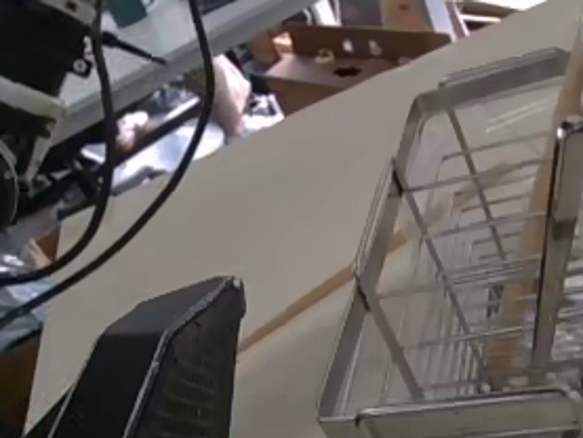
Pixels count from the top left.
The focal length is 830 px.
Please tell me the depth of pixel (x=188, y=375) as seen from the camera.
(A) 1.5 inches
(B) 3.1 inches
(B) 3.1 inches
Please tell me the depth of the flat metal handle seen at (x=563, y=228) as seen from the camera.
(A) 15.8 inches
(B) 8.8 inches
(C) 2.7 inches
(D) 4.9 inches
(B) 8.8 inches
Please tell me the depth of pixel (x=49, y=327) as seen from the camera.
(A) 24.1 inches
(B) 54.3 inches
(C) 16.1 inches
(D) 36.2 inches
(A) 24.1 inches
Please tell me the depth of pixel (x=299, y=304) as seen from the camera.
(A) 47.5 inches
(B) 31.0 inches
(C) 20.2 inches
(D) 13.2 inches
(C) 20.2 inches
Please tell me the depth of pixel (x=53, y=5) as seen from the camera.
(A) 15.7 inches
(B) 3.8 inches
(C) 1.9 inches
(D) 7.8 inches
(A) 15.7 inches
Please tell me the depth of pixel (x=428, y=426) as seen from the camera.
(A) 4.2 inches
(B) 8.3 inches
(B) 8.3 inches
